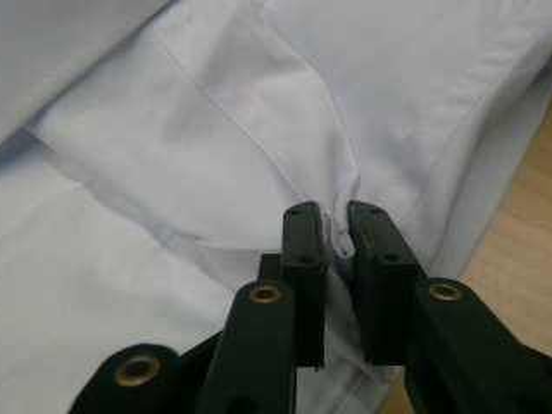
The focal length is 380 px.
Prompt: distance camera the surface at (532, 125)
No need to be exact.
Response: 12 cm

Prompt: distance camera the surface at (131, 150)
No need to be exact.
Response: 14 cm

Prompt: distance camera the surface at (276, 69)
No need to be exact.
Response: 16 cm

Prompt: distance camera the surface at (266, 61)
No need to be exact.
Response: 16 cm

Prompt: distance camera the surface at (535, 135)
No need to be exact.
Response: 12 cm

